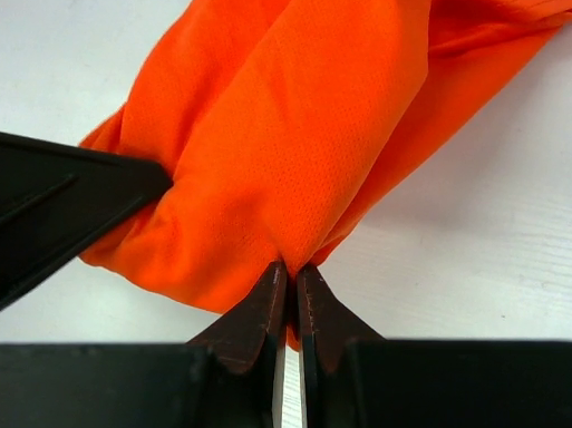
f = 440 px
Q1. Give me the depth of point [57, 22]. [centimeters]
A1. 37.6 cm

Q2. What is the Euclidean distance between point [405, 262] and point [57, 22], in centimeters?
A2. 35.0 cm

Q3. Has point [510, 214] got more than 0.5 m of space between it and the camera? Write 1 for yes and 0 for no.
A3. 0

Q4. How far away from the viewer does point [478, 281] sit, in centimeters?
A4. 25.4 cm

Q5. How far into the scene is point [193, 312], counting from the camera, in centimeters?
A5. 31.1 cm

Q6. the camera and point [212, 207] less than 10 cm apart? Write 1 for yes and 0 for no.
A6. 0

